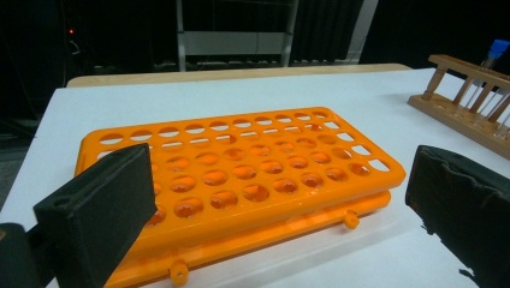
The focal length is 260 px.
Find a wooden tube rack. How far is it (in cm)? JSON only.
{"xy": [476, 125], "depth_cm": 38.3}
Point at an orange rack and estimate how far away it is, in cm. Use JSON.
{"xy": [266, 175], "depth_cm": 19.4}
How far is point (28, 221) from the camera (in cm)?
19.6
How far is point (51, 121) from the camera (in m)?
0.30
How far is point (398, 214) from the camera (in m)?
0.24
